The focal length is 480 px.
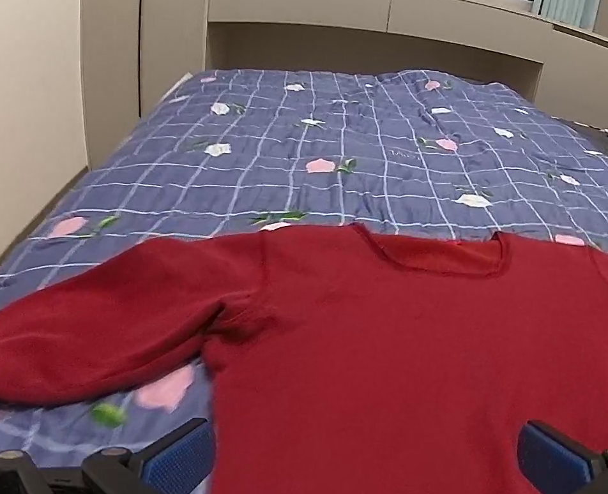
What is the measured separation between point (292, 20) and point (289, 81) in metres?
0.67

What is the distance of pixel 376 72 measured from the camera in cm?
190.9

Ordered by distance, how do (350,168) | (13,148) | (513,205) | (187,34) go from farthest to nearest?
(187,34), (13,148), (350,168), (513,205)

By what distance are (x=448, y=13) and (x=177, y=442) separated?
192.0 centimetres

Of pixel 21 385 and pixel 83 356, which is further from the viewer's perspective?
pixel 83 356

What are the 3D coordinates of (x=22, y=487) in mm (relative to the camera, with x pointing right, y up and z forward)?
(-59, -45, 74)

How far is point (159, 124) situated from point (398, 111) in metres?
0.52

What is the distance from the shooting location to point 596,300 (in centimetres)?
40.0

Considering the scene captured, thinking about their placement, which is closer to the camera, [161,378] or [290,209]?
[161,378]

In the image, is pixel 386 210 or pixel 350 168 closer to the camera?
pixel 386 210

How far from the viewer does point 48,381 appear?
301mm

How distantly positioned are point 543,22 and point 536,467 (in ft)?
6.68

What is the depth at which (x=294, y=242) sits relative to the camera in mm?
454

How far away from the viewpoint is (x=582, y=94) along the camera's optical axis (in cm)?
176.5

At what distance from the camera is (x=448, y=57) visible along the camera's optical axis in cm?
183.9

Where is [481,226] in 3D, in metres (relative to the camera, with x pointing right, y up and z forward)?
(0.218, 0.028, 0.561)

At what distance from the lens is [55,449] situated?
0.26 m

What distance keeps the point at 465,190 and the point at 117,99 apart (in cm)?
166.8

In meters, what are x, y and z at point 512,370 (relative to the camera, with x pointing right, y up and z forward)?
(0.159, -0.093, 0.331)

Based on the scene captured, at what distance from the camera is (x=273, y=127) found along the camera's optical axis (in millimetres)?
843

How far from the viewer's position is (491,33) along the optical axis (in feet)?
5.51

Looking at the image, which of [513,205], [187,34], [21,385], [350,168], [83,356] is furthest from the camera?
[187,34]

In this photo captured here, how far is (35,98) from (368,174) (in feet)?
4.62
